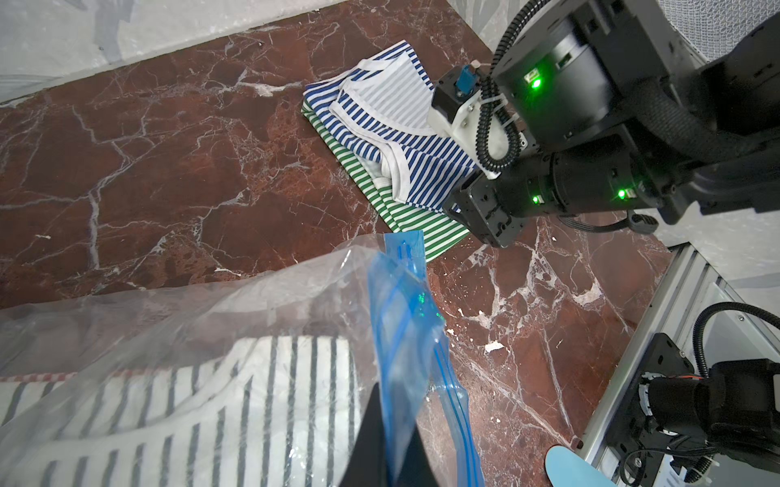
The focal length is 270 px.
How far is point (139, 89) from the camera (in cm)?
33.7
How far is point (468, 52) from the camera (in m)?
0.533
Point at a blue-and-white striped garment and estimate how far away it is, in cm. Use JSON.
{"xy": [369, 105], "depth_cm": 39.6}
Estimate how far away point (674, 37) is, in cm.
14.3
